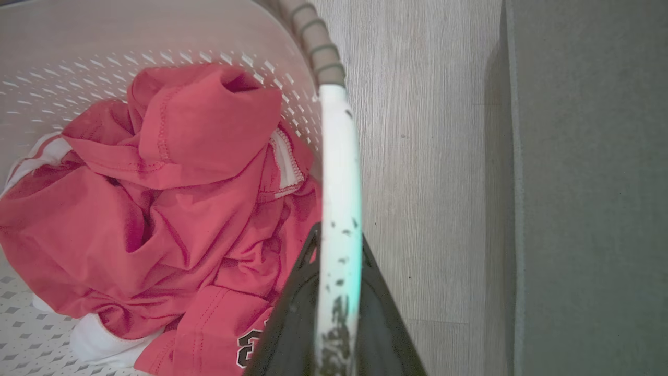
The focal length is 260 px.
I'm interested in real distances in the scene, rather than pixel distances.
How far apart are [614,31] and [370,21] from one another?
368 mm

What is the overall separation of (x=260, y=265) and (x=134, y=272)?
7.8 cm

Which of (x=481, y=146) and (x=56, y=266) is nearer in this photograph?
(x=56, y=266)

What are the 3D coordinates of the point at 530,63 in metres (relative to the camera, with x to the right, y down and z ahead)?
(0.157, -0.098, 0.201)

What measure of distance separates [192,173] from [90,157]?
0.089m

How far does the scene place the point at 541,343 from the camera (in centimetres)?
18.2

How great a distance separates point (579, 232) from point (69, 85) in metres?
0.345

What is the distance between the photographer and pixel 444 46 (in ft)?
1.351

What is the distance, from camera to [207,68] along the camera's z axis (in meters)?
0.150

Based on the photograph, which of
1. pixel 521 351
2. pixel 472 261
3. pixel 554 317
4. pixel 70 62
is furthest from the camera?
pixel 472 261

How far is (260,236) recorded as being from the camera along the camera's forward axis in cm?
18.5

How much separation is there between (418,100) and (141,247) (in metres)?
0.392

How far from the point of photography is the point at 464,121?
1.280ft

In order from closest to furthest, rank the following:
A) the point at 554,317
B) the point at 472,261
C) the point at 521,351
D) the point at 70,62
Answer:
the point at 70,62 → the point at 554,317 → the point at 521,351 → the point at 472,261

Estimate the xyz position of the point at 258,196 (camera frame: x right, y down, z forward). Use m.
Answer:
(-0.052, 0.007, 0.180)

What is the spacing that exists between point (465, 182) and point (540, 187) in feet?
0.633

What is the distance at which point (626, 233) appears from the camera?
0.130m

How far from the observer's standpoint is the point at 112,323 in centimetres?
17.4

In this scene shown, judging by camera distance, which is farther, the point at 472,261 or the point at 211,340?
the point at 472,261

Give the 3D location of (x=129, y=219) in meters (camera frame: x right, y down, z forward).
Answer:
(-0.137, 0.021, 0.172)

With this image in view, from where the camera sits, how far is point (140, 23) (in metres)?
0.130

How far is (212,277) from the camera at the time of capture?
0.182m

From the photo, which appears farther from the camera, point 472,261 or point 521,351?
point 472,261
